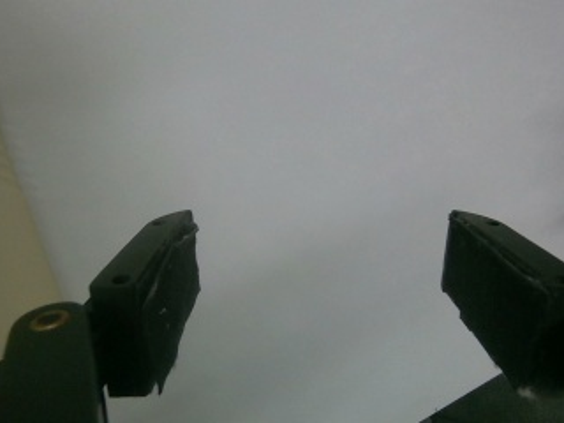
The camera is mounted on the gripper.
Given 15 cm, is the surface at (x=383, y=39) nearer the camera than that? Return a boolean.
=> false
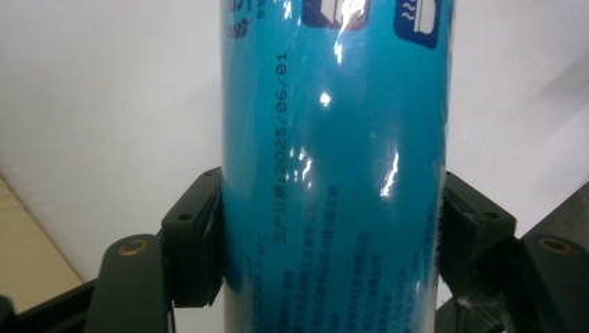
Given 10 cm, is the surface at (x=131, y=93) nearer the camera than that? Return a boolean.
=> false
